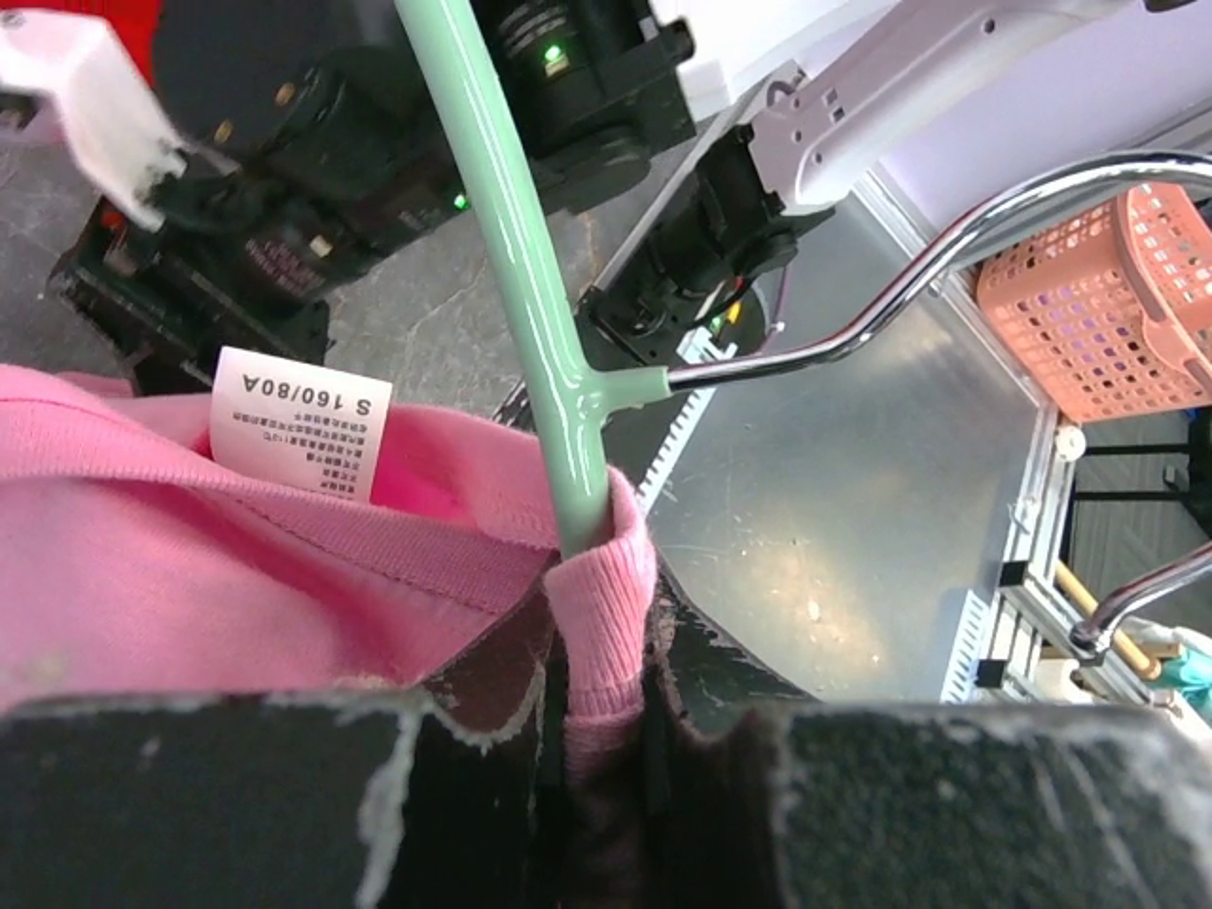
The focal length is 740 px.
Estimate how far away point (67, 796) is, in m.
0.031
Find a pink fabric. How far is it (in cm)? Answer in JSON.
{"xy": [161, 569], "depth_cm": 16.6}
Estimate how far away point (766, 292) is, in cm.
65.1
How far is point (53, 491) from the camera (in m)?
0.162
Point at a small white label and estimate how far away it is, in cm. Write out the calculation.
Location: (296, 425)
Edges: (213, 405), (379, 443)
Size in the image = √((379 − 213)² + (443 − 405)²) = 170 px
Physical size ≈ 4.2 cm
Depth = focal length × physical size / size in the image = 740 × 4.2 / 170 = 18.3 cm
